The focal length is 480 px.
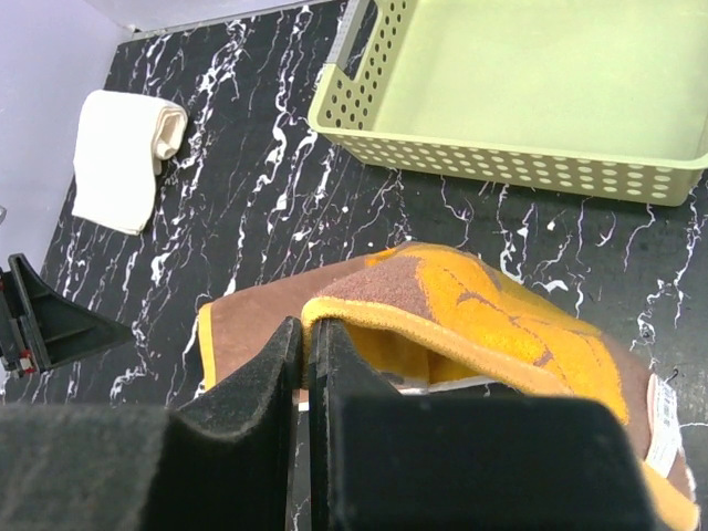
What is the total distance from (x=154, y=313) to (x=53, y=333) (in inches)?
6.83

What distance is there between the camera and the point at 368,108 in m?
0.465

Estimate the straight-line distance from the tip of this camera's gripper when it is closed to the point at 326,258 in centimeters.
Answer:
32.1

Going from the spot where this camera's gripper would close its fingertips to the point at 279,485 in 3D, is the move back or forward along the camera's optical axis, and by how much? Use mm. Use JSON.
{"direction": "back", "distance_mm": 63}

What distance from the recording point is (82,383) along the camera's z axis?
0.587 metres

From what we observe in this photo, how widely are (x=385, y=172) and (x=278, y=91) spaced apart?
0.193 m

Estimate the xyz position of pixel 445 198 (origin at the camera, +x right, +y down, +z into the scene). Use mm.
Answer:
(80, -59, 426)

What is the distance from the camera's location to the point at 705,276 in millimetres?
325

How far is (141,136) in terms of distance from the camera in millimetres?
590

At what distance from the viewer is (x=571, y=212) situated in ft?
1.229

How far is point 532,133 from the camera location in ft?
1.325

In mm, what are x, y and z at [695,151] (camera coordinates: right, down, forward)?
(240, -81, 345)

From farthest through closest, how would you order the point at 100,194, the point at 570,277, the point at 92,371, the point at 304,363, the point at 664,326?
1. the point at 100,194
2. the point at 92,371
3. the point at 570,277
4. the point at 664,326
5. the point at 304,363

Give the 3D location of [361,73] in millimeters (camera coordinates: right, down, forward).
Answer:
(6, -178, 447)

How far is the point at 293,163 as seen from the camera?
1.703ft

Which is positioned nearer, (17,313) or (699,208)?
(699,208)

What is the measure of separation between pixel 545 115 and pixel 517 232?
103 mm

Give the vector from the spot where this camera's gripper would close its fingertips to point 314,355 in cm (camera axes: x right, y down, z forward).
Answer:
(0.5, 0.3, -3.4)

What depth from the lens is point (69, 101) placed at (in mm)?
726

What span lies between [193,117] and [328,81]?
28.3 centimetres

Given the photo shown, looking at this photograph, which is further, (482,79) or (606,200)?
(482,79)

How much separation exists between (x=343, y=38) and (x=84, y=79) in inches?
21.05

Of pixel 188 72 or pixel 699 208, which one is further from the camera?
pixel 188 72

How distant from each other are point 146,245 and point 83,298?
0.421ft

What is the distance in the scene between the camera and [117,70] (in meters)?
0.743

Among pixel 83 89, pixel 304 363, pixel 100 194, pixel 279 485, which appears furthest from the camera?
pixel 83 89

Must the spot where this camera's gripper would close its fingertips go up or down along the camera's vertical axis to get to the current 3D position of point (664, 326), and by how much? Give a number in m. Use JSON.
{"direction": "down", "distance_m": 0.023}
